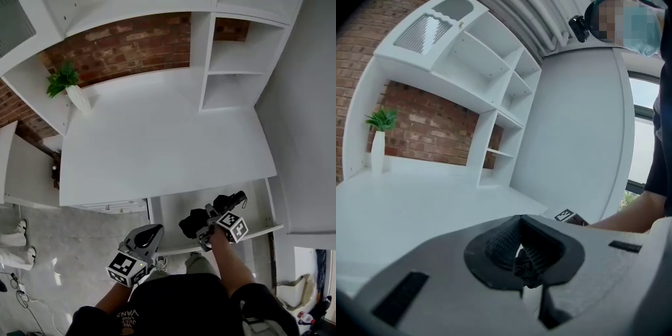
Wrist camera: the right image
How far does the camera sit from the point at 586,101? [meters] Roughly is fine. Reply in plain English.
That's 0.66 meters.
Taking depth into account, what's the distance between the point at 604,145 and the point at 543,130? [meters] Roughly is fine. Reply in plain English.
Close to 0.63 meters.
What distance separates the point at 604,145 from the camera? [meters] Roughly is fine. Reply in plain English.
0.56 meters.
distance from camera to the point at 585,202? [meters] Roughly is fine. Reply in plain English.
Approximately 0.65 meters.
Does the point at 515,212 or the point at 543,130 sit farther from the camera? Reply in plain English.
Looks like the point at 543,130.
